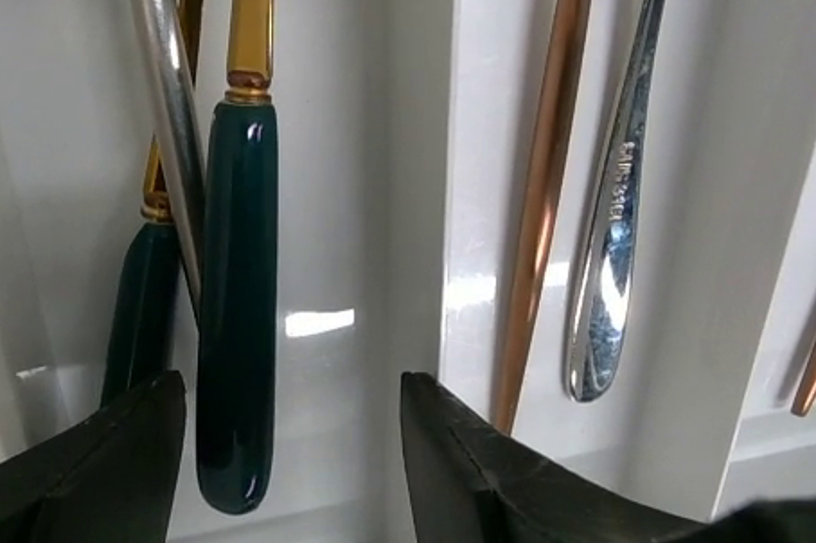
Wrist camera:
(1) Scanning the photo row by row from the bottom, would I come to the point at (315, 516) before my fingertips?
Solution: Yes.
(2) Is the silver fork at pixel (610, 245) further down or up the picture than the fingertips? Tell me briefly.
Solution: The silver fork at pixel (610, 245) is further up in the picture.
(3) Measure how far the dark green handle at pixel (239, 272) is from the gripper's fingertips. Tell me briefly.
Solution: 31mm in a straight line.
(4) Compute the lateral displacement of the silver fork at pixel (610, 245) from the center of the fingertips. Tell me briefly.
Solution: Should be 78mm to the right.
